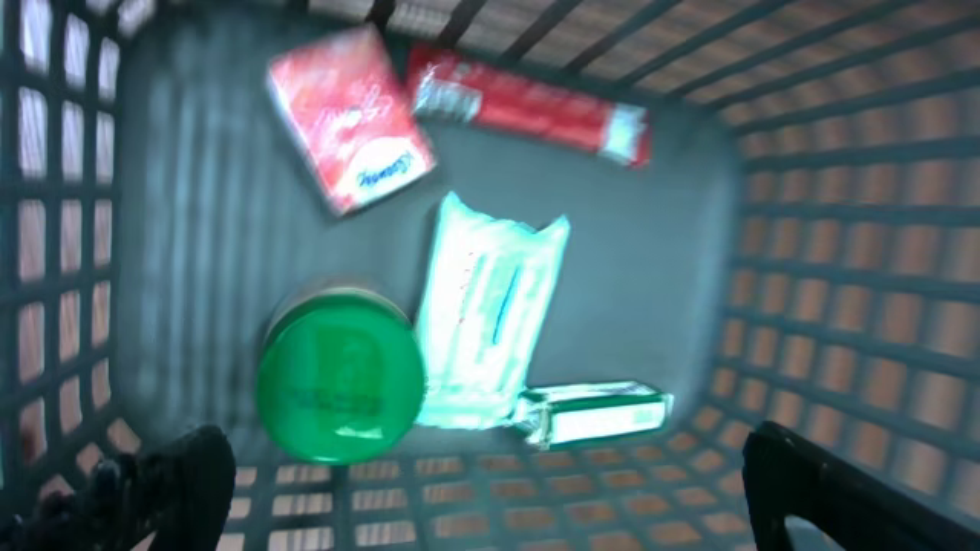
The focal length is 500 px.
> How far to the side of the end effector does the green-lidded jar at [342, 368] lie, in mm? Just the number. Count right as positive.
-56
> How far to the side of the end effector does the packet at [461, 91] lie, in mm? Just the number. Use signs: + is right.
-15
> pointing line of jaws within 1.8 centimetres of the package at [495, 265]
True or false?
False.
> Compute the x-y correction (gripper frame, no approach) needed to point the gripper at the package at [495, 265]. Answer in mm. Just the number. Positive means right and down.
(3, 39)
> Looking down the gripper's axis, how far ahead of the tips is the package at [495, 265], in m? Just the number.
0.169
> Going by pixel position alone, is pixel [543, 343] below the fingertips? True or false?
False.
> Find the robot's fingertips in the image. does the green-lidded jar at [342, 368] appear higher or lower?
Higher.
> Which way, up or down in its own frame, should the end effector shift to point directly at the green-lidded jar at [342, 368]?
down
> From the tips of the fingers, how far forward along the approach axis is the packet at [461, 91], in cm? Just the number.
20.8
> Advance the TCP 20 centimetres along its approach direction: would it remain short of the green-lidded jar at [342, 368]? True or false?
False.
